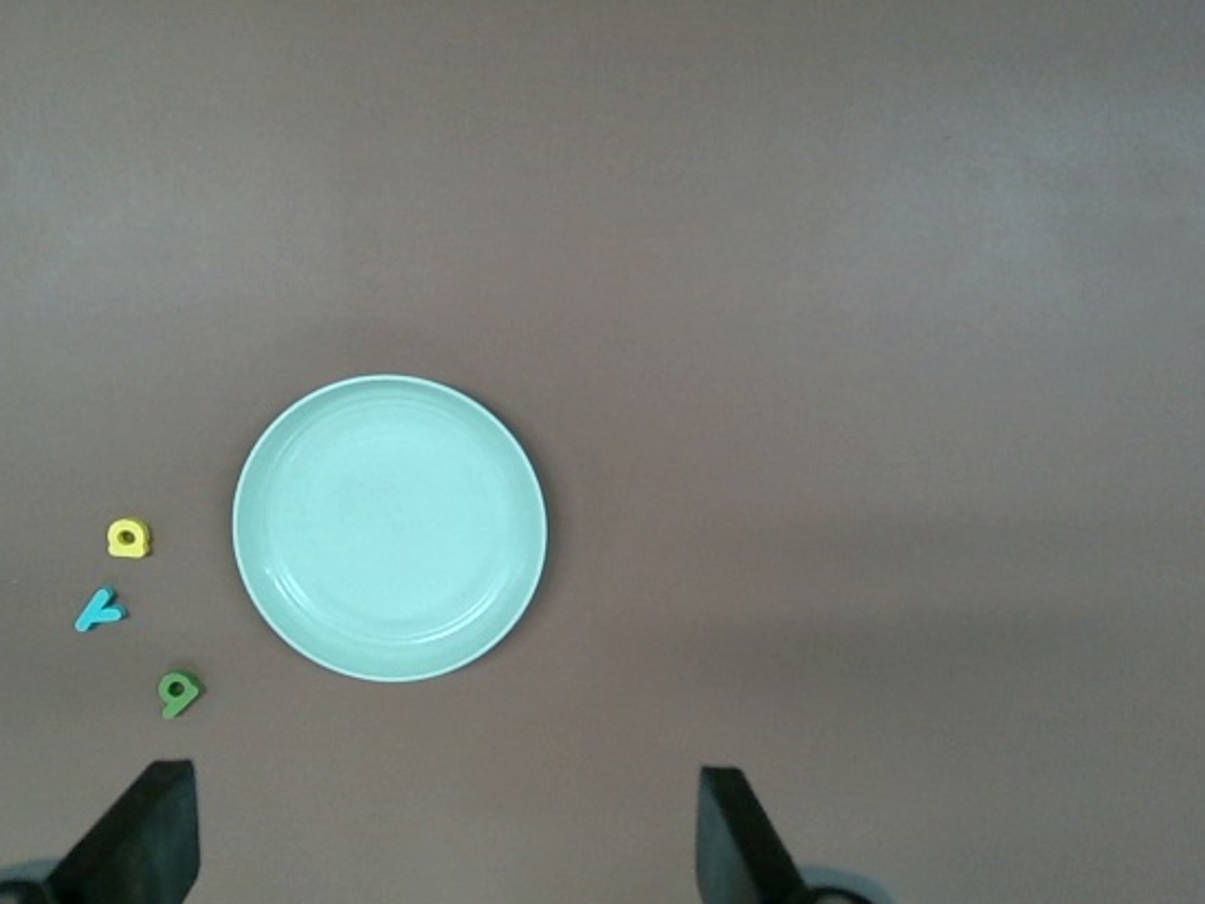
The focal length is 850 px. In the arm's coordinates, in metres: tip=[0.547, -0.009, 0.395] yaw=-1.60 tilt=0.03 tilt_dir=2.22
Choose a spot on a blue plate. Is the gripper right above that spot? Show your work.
Blue plate: at (390, 504)
Going straight down, the gripper lands at: (500, 489)
Gap right in the picture ≈ -0.073 m
Gap up in the picture ≈ -0.010 m
Picture right, in the arm's axes = (cos(yaw), sin(yaw)) = (cos(-1.60), sin(-1.60)) = (-0.029, -1.000)
Picture up, in the arm's axes = (-sin(yaw), cos(yaw)) = (1.000, -0.029)
Move = gap right * picture right + gap up * picture up = -0.073 * (-0.029, -1.000) + (-0.010) * (1.000, -0.029) = (-0.008, 0.073) m
Goal = tip + move = (0.547, -0.009) + (-0.008, 0.073) = (0.539, 0.064) m
Distance to move = sqrt((-0.008)^2 + 0.073^2) = 0.073 m
Lined up (within 0.02 m)? 0.073 >= 0.02, so no
